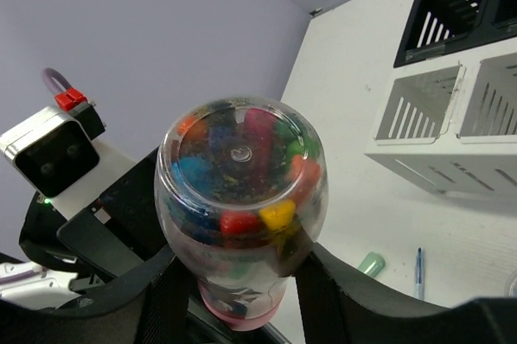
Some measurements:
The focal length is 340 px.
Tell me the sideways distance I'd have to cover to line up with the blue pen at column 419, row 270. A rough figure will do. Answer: 21 cm right
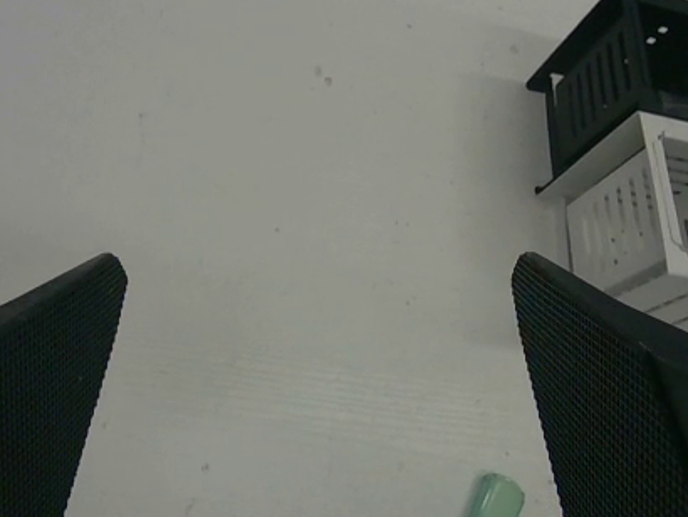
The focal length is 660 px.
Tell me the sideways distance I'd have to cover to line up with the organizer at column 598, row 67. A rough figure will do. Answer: 19 cm right
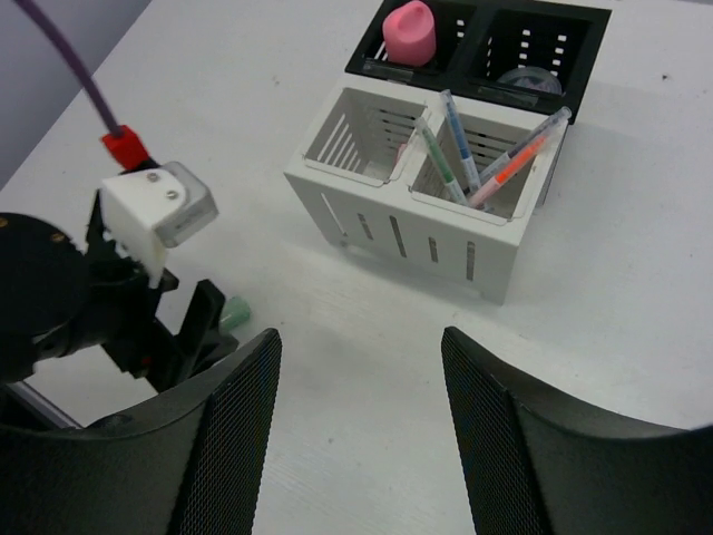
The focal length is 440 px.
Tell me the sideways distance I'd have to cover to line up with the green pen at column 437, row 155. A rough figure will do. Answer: 5 cm right
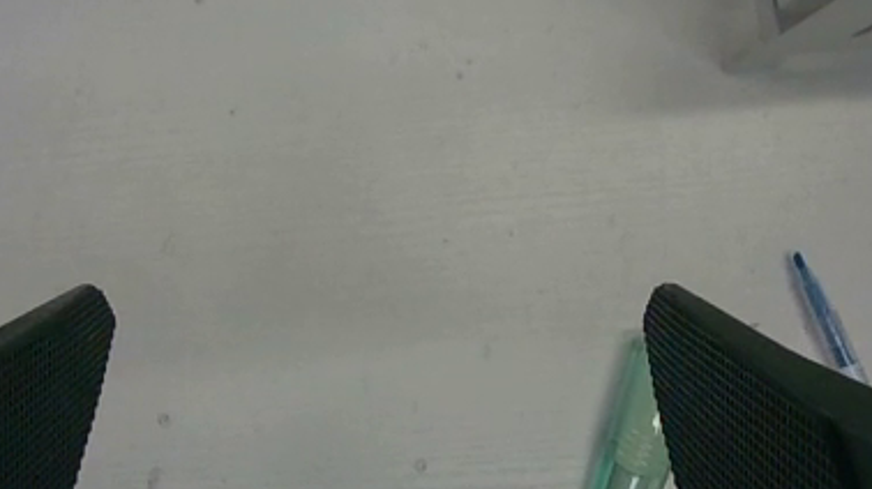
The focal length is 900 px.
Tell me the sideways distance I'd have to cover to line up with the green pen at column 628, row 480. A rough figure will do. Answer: 8 cm right
